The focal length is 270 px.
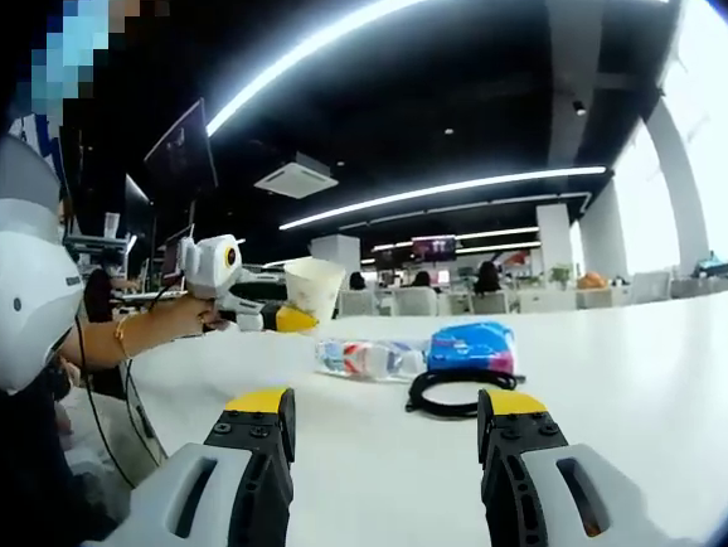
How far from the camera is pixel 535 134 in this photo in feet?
8.99

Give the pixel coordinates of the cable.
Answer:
(462, 390)

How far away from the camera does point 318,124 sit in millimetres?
2868

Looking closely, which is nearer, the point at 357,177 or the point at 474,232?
the point at 357,177

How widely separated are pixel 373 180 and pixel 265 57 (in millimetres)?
2878

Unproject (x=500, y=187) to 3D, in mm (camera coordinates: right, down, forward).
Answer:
(2516, -1611, 4321)

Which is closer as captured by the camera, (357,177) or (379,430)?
(379,430)

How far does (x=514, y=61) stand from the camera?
165.9 cm

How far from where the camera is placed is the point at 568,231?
421.0 centimetres

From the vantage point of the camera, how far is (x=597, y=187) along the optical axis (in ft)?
11.60

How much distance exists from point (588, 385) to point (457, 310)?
306.1 cm

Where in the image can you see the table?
(659, 395)

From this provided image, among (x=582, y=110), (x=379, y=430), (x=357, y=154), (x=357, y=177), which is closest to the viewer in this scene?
(x=379, y=430)

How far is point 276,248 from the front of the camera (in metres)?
5.57

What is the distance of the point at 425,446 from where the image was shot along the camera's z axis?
0.19 meters

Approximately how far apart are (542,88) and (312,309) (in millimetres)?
3274

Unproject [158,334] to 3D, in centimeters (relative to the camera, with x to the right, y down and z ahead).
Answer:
(-28.1, 8.2, 27.6)

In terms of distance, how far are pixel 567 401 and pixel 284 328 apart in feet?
1.14

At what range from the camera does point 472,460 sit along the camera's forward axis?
0.16m
